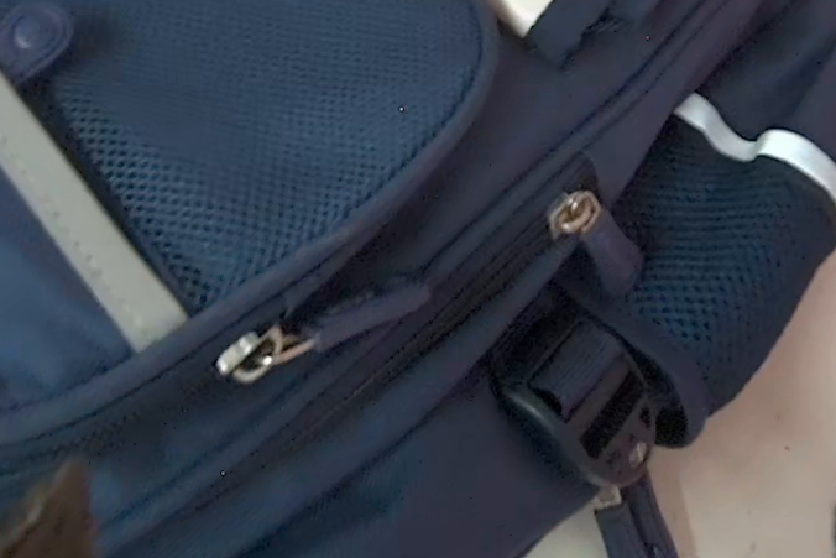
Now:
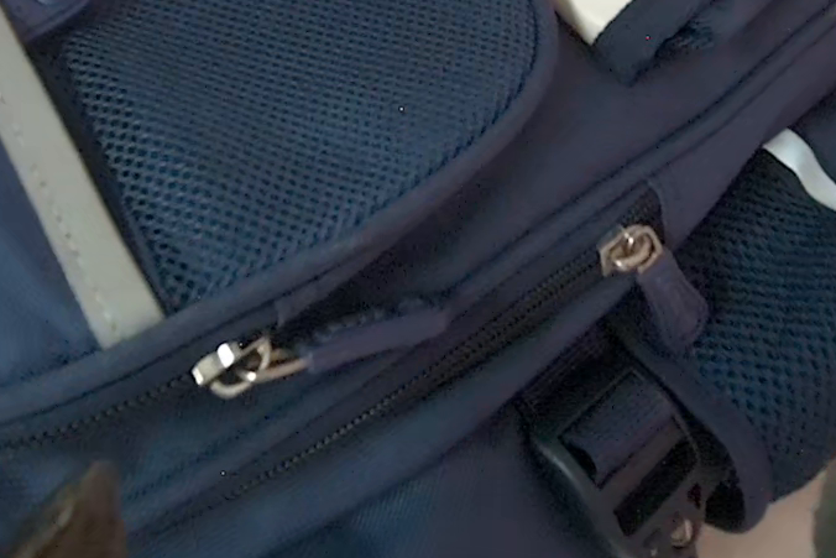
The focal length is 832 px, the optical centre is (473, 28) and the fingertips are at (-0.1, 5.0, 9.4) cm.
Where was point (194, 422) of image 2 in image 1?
[217, 410]
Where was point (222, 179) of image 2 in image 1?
[220, 191]
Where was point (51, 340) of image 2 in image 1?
[89, 351]
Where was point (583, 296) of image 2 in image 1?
[537, 258]
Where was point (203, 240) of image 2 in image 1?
[211, 247]
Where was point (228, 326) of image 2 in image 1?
[244, 319]
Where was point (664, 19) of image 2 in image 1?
[586, 9]
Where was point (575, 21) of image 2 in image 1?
[509, 18]
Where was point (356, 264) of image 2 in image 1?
[348, 252]
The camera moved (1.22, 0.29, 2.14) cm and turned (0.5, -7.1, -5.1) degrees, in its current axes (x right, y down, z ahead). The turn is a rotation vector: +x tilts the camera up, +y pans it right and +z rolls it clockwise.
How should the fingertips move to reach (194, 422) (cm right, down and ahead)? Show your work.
Match in image 1: (217, 410)
Lens distortion: small
With the camera's turn undone = (217, 410) rotated by (-0.5, 7.1, 5.1) degrees = (293, 387)
Disparity in x = 293 - 194 = 99 px
Pixels from centre = 293 - 473 = -180 px
Depth = (focal length * move right - pixels from centre * move ahead) / disparity = (832 * 1.22 - (-180) * 2.14) / 99 = (1015.04 - (-385.2)) / 99 = 1400.24 / 99 = 14.1 cm
Right of the camera ~ -4.7 cm
Down from the camera ~ 6.3 cm
Offset = (right, down, depth) - fingertips = (-4.7, 6.3, 14.1) - (-0.1, 5.0, 9.4) = (-4.6, 1.3, 4.7) cm
Between the fingers? no
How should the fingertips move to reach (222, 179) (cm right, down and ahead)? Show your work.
Match in image 1: (220, 191)
Lens distortion: small
With the camera's turn undone = (220, 191) rotated by (-0.5, 7.1, 5.1) degrees = (315, 176)
Disparity in x = 315 - 222 = 93 px
Pixels from centre = 315 - 473 = -158 px
Depth = (focal length * move right - pixels from centre * move ahead) / disparity = (832 * 1.22 - (-158) * 2.14) / 93 = (1015.04 - (-338.12)) / 93 = 1353.16 / 93 = 14.6 cm
Right of the camera = (x - centre x) * depth / focal length = (222 - 473) * 14.6 / 832 = -4.4 cm
Down from the camera = (y - centre y) * depth / focal length = (179 - 28) * 14.6 / 832 = 2.6 cm
Offset = (right, down, depth) - fingertips = (-4.4, 2.6, 14.6) - (-0.1, 5.0, 9.4) = (-4.3, -2.4, 5.2) cm
Between the fingers? no
